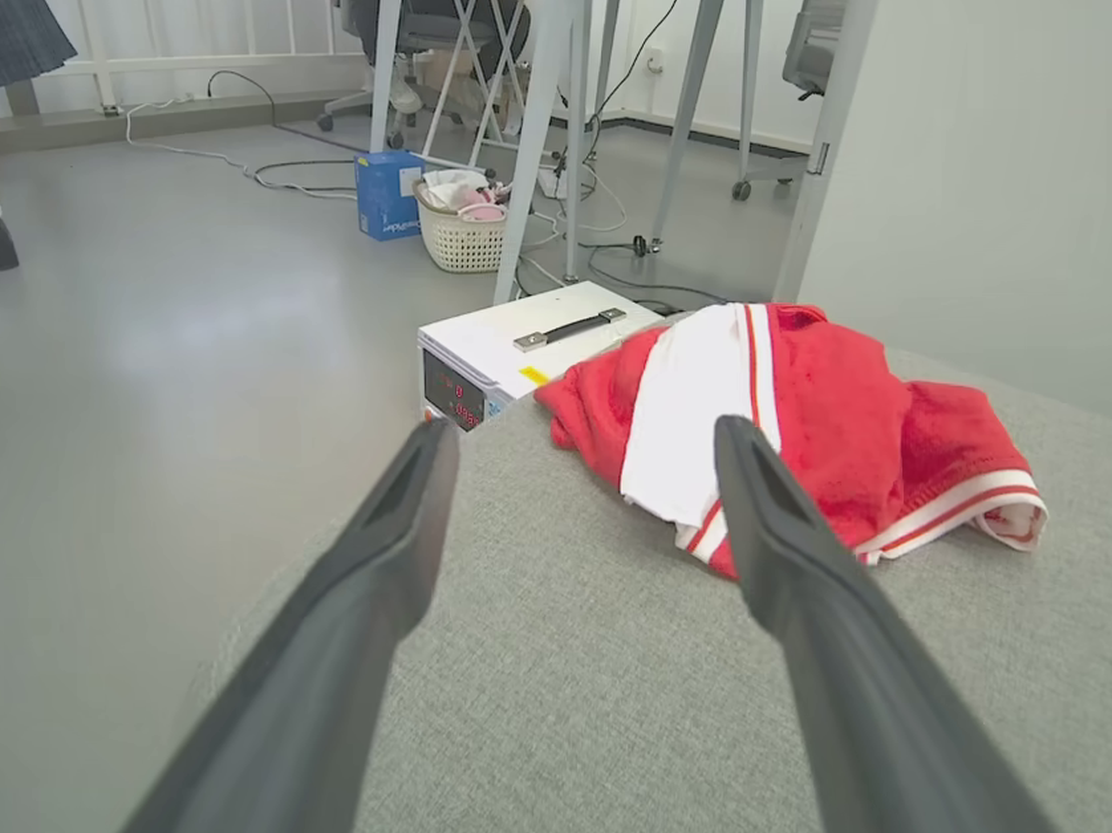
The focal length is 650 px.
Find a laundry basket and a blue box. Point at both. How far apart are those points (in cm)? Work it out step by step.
Laundry basket: pixel (461, 242), depth: about 147.5 cm
Blue box: pixel (390, 169), depth: about 160.6 cm
Offset in the image plane: about 28.9 cm
Depth offset = 160.6 - 147.5 = 13.1 cm
Distance = sqrt(offset in the image plane^2 + depth offset^2) = sqrt(28.9^2 + 13.1^2) = 31.7 cm
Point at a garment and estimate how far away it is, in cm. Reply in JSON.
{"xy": [909, 467], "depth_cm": 30.7}
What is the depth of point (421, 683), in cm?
25.2
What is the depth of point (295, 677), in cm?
6.4
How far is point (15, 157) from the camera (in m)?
2.36
